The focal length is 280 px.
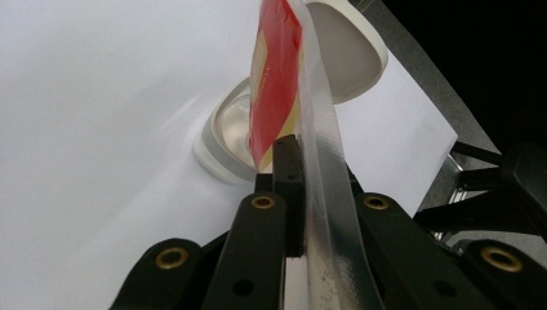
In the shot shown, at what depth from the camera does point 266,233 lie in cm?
6.5

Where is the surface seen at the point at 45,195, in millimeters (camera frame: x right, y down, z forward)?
(-195, 35, 238)

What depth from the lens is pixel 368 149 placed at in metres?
0.385

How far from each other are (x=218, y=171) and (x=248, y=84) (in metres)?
0.103

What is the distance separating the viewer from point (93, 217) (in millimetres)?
249

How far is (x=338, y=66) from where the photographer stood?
19.8cm

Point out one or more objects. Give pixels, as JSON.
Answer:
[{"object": "white container", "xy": [222, 138]}]

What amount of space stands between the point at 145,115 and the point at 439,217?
0.530m

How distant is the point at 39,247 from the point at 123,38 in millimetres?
207

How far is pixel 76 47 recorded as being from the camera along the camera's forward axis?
266 millimetres

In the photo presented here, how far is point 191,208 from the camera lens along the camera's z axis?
0.283 metres

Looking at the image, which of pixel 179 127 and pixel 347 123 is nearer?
pixel 179 127

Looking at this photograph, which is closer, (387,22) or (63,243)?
(63,243)

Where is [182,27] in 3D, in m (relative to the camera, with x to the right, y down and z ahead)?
(-0.101, -0.141, 0.309)

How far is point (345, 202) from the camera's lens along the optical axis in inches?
2.79

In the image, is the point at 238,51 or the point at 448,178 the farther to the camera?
the point at 448,178

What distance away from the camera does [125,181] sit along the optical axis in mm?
264

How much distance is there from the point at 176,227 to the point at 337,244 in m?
0.242
